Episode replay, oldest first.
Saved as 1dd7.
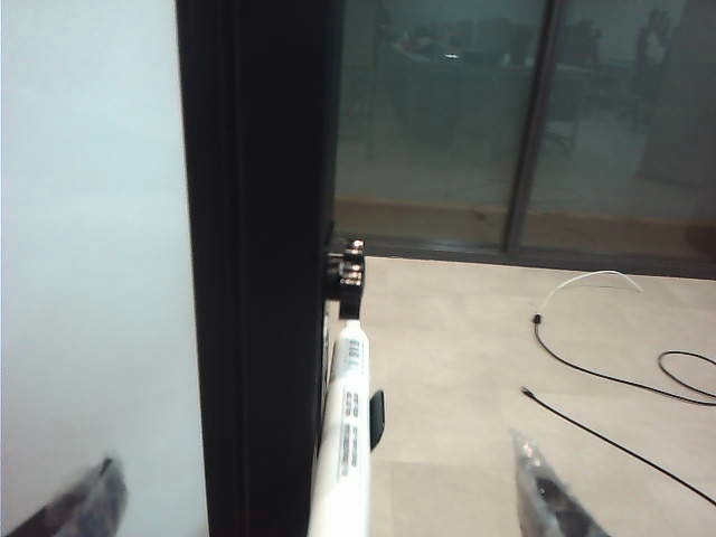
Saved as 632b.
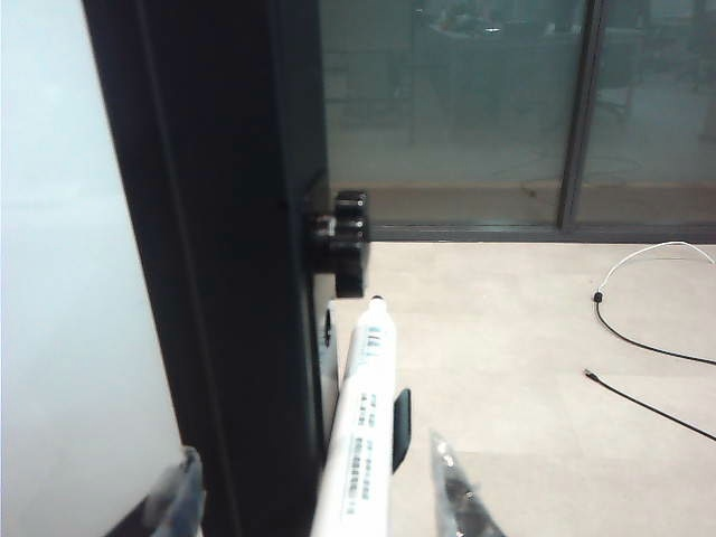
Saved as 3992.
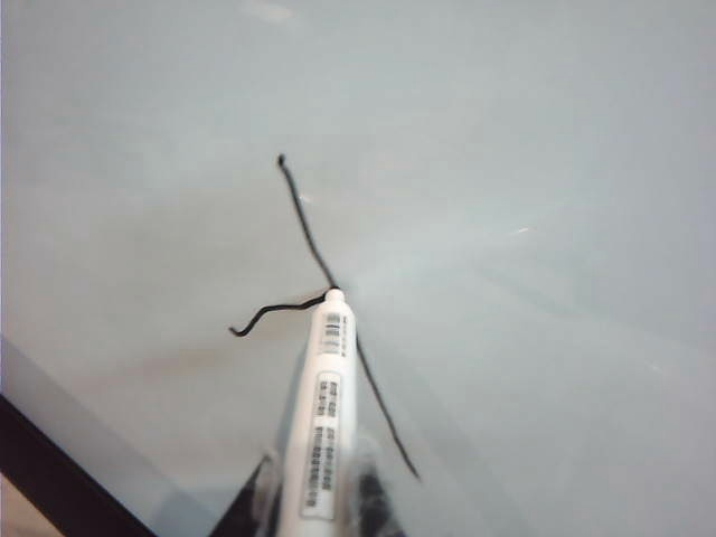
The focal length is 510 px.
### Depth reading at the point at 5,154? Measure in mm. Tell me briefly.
Somewhere near 253 millimeters.

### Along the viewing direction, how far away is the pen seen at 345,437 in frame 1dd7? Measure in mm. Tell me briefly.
Maybe 146 millimeters.

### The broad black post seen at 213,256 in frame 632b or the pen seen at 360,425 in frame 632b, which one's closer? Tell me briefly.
The broad black post, by the look of it.

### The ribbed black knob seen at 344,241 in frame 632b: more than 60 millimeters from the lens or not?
Yep.

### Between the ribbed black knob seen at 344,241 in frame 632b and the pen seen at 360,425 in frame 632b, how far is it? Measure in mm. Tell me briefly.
Somewhere around 46 millimeters.

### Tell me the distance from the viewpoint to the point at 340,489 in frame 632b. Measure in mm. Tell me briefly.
Maybe 101 millimeters.

